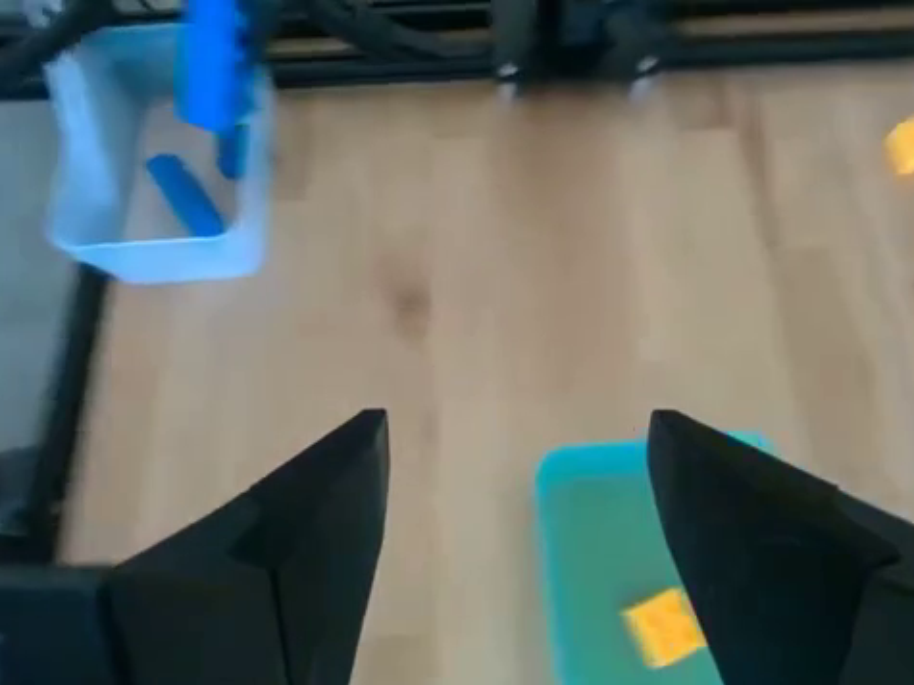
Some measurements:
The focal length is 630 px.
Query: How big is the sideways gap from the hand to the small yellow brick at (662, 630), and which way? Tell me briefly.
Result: About 108 millimetres to the right.
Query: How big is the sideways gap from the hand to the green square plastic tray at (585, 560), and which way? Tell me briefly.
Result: About 74 millimetres to the right.
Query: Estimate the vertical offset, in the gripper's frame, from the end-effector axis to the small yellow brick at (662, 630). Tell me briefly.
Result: Moving 209 millimetres down aligns it.
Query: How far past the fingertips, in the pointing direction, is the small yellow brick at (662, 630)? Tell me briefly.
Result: 166 millimetres forward.
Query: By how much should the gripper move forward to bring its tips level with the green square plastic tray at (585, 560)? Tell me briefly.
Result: Close to 210 millimetres.
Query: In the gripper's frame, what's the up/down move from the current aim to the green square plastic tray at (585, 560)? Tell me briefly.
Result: Looks like 198 millimetres down.
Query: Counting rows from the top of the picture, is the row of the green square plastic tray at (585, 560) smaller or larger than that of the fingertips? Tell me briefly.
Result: The row number is larger for the green square plastic tray at (585, 560).
